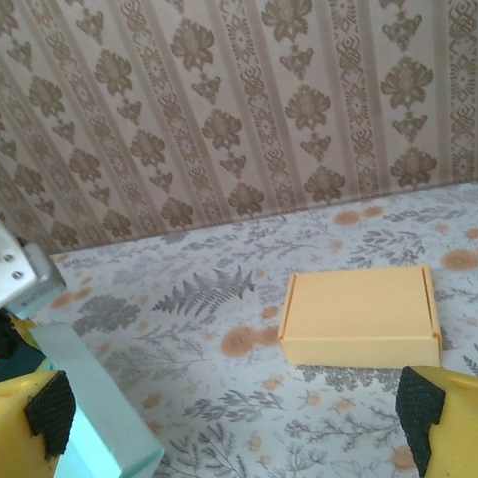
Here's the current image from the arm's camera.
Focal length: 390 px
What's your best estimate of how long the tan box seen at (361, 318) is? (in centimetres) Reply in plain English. around 15.0 cm
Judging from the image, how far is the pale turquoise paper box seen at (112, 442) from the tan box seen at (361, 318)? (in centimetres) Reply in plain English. Around 25.2 cm, point to point.
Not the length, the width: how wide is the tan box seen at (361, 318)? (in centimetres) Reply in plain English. It measures about 10.7 cm.
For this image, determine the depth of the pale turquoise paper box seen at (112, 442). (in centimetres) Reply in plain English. Roughly 26.9 cm from the viewpoint.
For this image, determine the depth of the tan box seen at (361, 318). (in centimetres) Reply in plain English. The tan box seen at (361, 318) sits about 38.6 cm away.
